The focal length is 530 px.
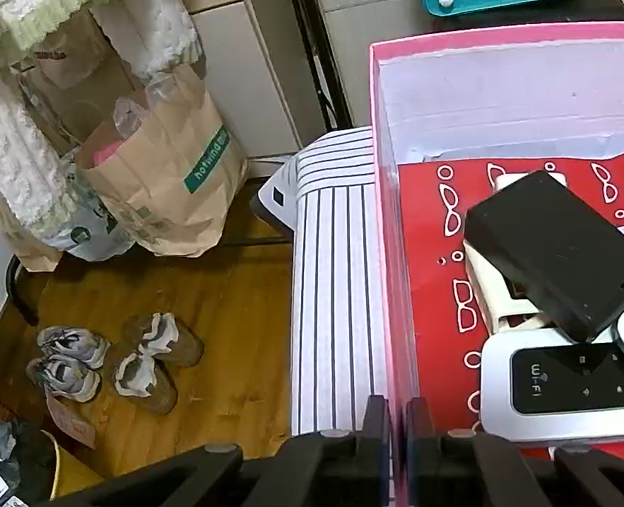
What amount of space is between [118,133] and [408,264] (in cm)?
93.7

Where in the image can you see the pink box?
(387, 246)

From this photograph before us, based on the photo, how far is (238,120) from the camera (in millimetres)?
1357

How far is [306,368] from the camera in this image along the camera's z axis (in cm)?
29.3

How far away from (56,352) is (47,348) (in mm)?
49

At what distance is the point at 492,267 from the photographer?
0.842 ft

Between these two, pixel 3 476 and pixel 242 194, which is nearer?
pixel 3 476

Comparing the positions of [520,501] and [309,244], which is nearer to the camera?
[520,501]

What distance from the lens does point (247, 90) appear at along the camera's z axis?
1.279 m

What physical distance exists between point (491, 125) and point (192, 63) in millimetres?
1020

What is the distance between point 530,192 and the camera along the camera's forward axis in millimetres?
262

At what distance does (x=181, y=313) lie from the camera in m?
1.292

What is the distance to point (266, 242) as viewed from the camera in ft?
4.254

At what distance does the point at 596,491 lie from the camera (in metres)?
0.064

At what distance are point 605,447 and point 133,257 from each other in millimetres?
1446

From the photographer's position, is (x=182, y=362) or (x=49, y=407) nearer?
(x=49, y=407)

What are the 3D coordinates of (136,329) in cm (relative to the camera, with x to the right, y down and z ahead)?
(-42.7, 17.7, 122.4)

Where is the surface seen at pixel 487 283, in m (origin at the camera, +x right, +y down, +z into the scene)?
(0.087, 0.015, 0.253)
